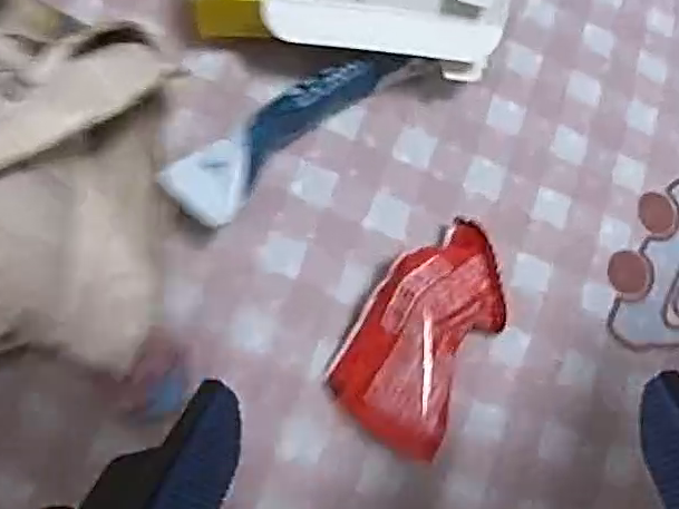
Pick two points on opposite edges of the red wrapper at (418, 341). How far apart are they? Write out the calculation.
Real span ≈ 6.7 cm
Edge pixels: (369, 435), (480, 225)
Span in pixels = √((480 - 369)² + (435 - 225)²) = 238 px
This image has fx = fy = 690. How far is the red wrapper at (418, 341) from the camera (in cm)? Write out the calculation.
Depth = focal length × real span / span in pixels = 690 × 6.7 / 238 = 19.4 cm
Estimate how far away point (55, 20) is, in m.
0.18
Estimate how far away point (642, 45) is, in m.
0.25
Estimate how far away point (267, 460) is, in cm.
17.6
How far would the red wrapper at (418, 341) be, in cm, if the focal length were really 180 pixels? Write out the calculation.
Depth = focal length × real span / span in pixels = 180 × 6.7 / 238 = 5.1 cm
